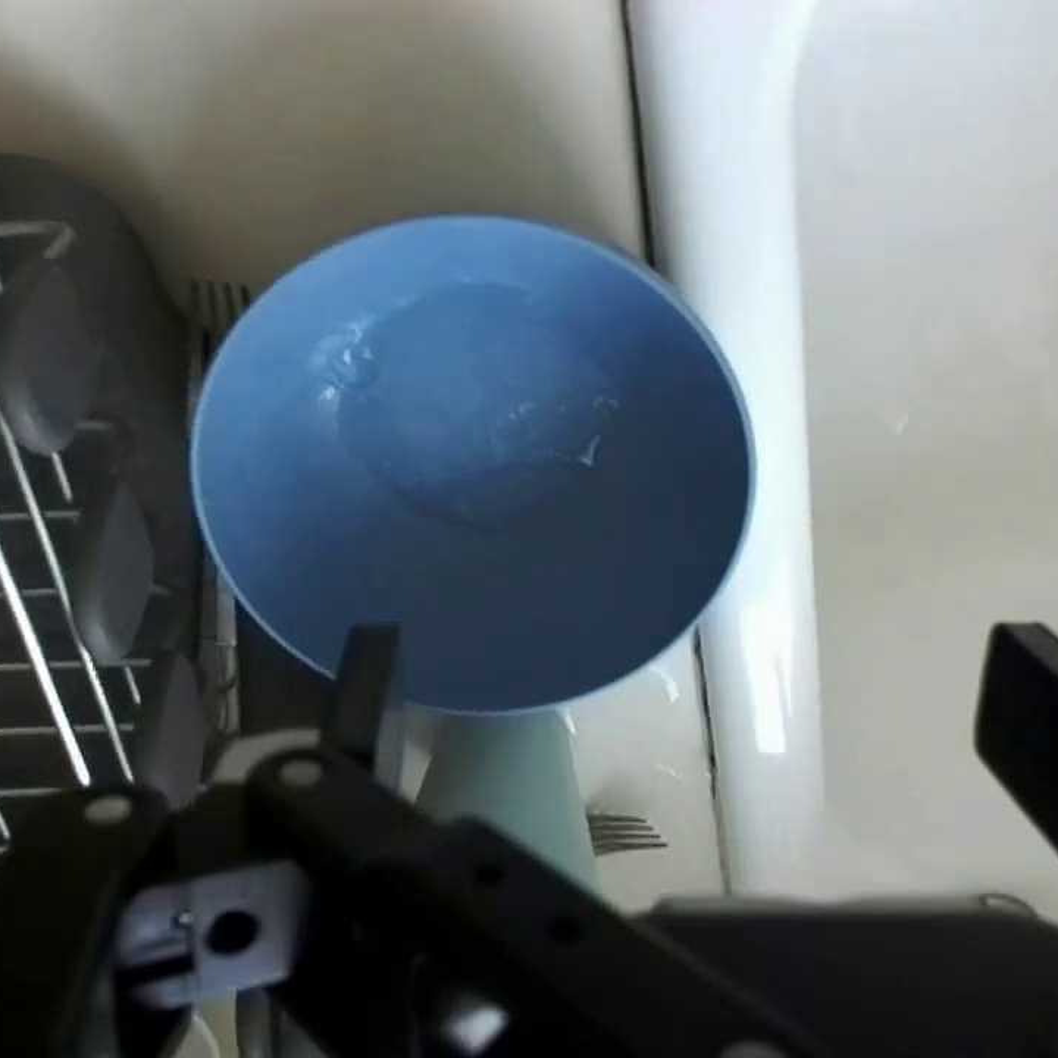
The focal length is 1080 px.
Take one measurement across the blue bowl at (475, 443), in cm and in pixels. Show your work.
True span: about 16.7 cm
Opposite edges: (211, 371), (737, 552)
Span in the image = sqrt((737 - 211)^2 + (552 - 371)^2) = 556 px
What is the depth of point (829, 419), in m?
0.572
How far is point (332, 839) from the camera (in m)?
0.102
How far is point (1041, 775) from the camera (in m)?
0.143
